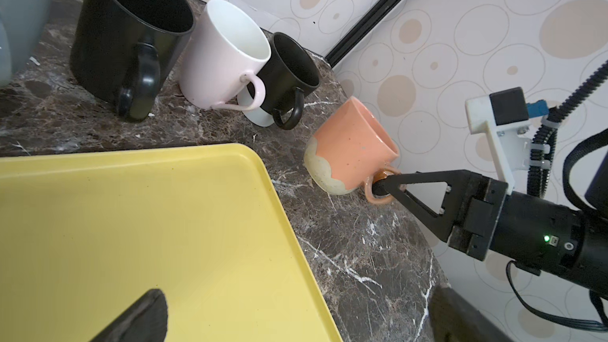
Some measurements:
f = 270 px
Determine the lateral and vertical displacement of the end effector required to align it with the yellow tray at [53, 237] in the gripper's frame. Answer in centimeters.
left: 16.5 and down: 3.9
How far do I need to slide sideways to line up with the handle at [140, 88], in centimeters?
left: 12.2
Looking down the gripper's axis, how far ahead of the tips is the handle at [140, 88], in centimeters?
14.8
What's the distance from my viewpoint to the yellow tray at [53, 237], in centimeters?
17.9
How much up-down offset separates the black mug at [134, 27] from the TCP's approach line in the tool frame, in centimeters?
up: 7.8
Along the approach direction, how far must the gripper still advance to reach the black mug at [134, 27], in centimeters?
16.5
